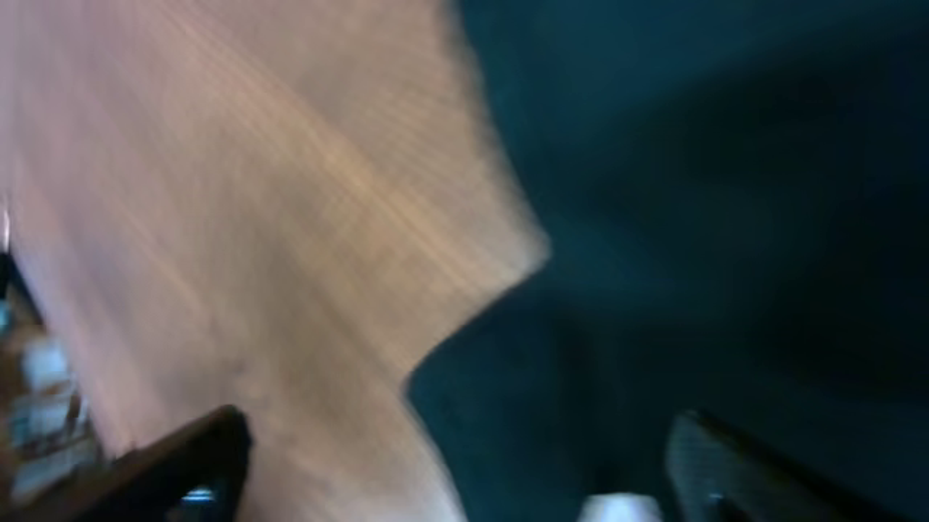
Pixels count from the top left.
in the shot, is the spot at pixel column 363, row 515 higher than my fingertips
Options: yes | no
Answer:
no
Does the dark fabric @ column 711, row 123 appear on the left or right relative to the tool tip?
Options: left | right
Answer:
right
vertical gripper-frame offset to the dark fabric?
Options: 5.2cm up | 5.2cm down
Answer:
5.2cm up
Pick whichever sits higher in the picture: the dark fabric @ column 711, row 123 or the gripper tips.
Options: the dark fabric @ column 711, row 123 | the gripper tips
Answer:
the dark fabric @ column 711, row 123
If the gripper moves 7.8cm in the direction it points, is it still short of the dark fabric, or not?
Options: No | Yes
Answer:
No
